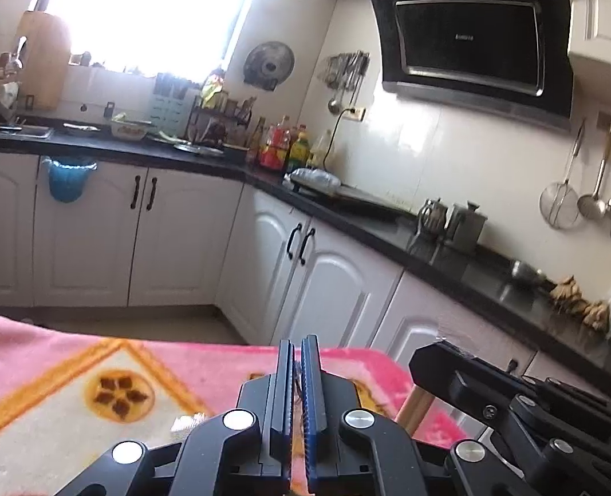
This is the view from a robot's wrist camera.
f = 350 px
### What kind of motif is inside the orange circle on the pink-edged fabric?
A brown flower-like design

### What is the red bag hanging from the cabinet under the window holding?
The hanging bag is blue, not red; its contents can't be seen.

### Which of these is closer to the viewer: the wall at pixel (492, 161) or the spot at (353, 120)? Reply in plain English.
Weighing the wall at pixel (492, 161) against the spot at (353, 120) for camera distance, the nearer is the wall at pixel (492, 161).

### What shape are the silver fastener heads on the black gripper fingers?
Round

